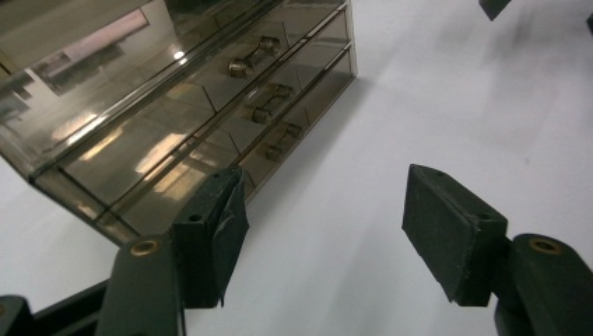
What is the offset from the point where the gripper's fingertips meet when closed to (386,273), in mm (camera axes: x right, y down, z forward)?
(39, 50, 51)

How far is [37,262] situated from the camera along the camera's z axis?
0.215m

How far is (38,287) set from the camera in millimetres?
201

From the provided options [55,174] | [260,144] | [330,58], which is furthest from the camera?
[330,58]

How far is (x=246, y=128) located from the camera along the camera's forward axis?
19.5 cm

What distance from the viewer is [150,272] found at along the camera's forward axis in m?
0.060

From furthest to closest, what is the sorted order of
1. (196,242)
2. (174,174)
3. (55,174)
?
(174,174) > (55,174) > (196,242)

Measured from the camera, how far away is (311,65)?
0.227m

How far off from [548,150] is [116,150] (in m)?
0.252

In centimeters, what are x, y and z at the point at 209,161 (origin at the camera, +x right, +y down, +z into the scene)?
(-5.2, -0.4, 17.9)

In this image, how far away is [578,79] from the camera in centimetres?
23.2

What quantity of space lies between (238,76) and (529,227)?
18.5 cm

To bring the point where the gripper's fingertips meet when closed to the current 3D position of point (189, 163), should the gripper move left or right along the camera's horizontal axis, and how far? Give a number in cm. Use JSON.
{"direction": "left", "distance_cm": 6.9}

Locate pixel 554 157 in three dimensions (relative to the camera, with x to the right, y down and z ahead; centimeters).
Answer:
(16.4, -0.7, 19.2)

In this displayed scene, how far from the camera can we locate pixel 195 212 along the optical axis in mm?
74

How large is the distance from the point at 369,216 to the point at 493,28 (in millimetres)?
252

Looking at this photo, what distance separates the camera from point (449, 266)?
7.7 cm

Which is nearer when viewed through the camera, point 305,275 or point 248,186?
point 305,275

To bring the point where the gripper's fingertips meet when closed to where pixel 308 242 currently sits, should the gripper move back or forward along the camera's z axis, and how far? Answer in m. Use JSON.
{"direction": "forward", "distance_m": 0.072}

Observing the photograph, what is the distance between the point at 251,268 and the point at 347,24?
0.655 ft

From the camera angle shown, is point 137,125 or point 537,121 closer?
point 137,125

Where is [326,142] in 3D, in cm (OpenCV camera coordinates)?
(2.3, -2.1, 24.1)

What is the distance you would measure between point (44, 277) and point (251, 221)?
0.147m

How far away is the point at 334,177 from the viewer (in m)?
0.215

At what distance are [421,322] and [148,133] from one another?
0.528ft

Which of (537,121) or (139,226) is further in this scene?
(537,121)

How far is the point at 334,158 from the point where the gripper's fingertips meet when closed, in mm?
116
